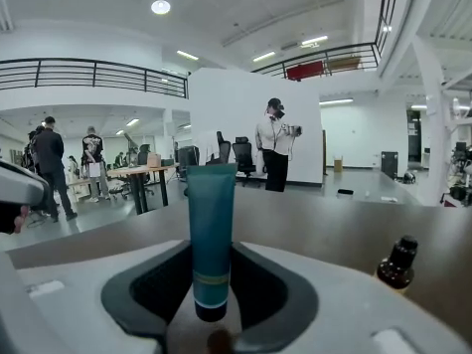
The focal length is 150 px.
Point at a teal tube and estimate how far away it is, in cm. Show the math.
Location: (210, 220)
Edge pixels: (191, 242), (232, 242)
Size in pixels = 232 − 191 = 41 px
Actual size ≈ 2.7 cm
Distance = focal length × actual size / size in pixels = 150 × 2.7 / 41 = 9.9 cm
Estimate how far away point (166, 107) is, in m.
4.330
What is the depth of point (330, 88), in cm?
324.9
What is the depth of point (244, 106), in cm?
351.9
